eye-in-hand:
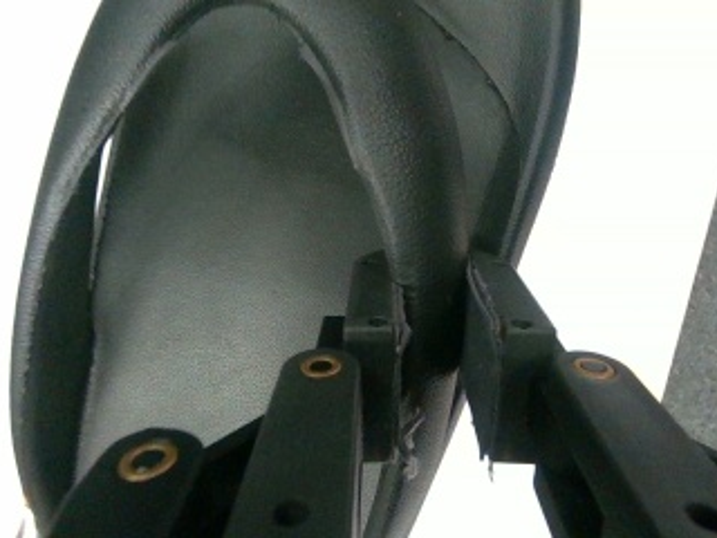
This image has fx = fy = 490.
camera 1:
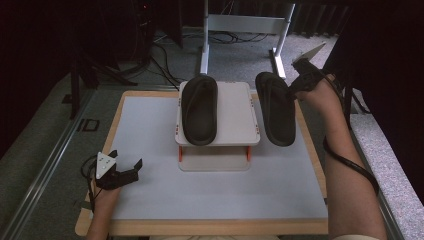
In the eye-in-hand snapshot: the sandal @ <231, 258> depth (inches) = 6.3
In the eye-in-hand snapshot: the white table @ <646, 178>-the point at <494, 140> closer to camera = point at <494, 140>
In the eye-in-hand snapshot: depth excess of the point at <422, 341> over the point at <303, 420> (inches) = 1.6
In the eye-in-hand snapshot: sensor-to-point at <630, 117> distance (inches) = 12.0
